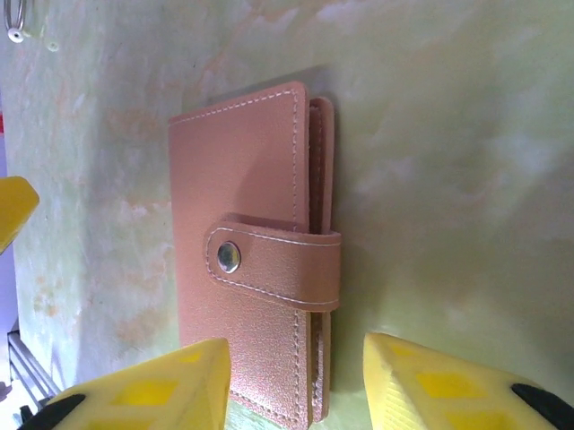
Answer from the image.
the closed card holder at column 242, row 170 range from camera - 114mm
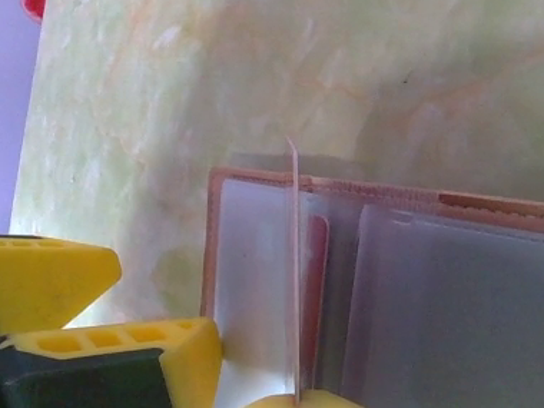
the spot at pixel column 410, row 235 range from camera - 122mm
